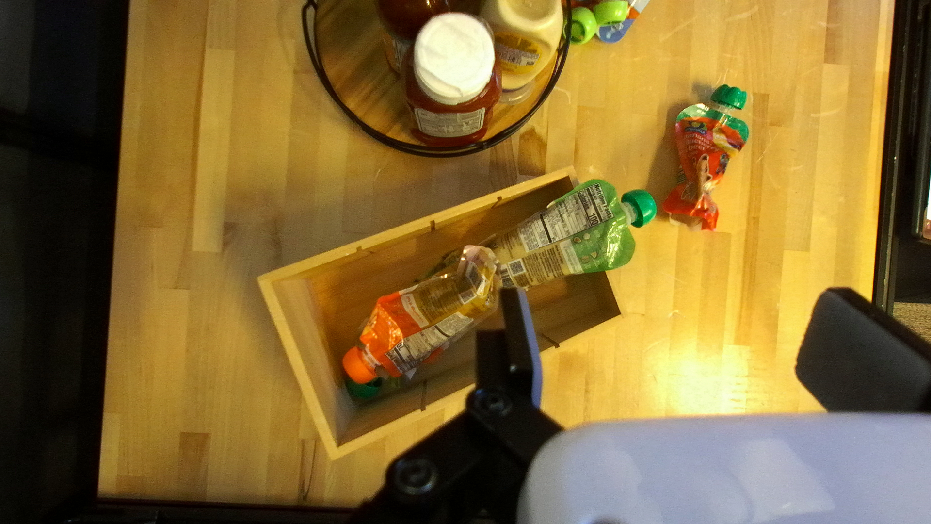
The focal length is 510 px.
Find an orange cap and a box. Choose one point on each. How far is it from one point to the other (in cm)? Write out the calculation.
Orange cap: at (360, 371), depth ≈ 42.8 cm
Box: at (321, 291), depth ≈ 48.5 cm
Difference in the image plane ≈ 8.1 cm
Depth difference = 48.5 - 42.8 = 5.7 cm
Total distance = √(difference in the image plane² + depth difference²) = √(8.1² + 5.7²) = 9.9 cm
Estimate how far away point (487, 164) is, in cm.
50.6
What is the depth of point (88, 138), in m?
0.668
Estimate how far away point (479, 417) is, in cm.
10.1
